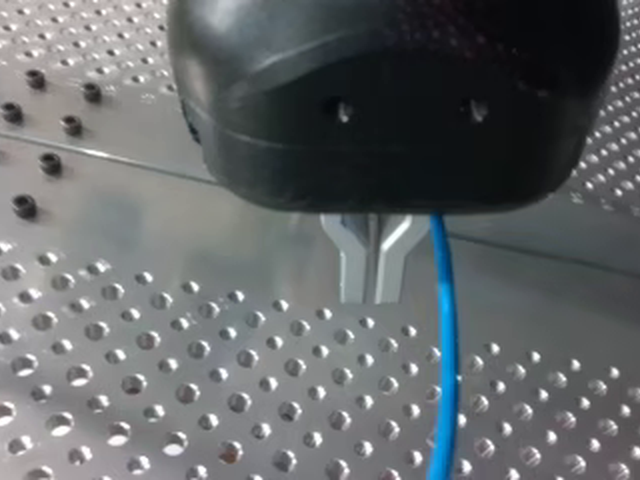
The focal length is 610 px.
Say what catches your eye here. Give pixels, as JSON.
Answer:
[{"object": "cable", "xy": [449, 339]}]

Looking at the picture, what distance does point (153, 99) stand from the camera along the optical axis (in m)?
0.35

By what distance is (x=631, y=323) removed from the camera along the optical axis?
1.017 ft

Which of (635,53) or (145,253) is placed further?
(635,53)

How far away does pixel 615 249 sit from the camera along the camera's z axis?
1.138 ft

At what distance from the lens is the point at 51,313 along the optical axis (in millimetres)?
243

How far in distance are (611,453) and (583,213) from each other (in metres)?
0.16

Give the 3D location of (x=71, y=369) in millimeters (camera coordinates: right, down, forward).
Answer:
(-94, 49, 229)

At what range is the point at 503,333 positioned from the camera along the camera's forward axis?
0.29m

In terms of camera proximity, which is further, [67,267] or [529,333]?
[529,333]

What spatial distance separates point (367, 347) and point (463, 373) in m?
0.04

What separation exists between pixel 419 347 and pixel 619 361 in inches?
4.03

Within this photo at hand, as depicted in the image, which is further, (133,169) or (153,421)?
(133,169)

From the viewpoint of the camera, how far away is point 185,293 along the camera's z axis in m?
0.26

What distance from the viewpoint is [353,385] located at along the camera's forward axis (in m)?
0.25

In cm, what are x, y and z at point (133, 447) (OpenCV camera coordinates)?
(-6.6, 7.3, 21.4)

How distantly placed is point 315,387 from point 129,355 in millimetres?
75

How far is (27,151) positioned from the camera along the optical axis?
0.30m
